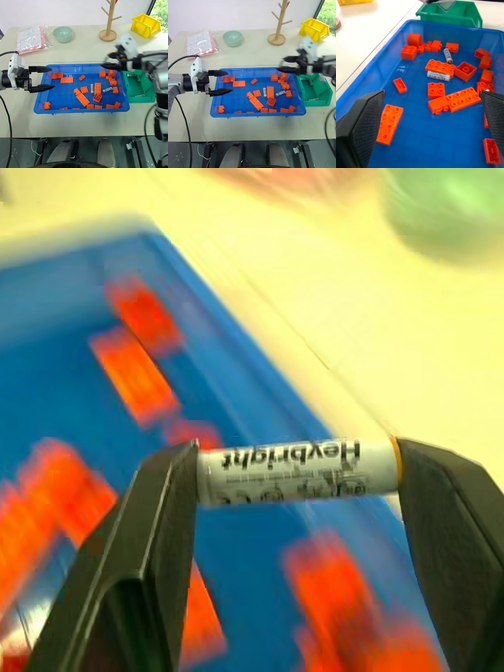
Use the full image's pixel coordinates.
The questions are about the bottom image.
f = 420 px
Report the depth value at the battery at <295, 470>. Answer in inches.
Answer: approximately 3.8 inches
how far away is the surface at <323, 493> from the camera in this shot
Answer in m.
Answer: approximately 0.096 meters
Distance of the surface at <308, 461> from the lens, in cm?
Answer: approximately 9.6 centimeters
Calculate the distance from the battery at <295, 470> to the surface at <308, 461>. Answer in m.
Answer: approximately 0.004 meters
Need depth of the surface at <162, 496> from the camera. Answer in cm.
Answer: approximately 7.0 centimeters
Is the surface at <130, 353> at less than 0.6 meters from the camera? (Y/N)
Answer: Y
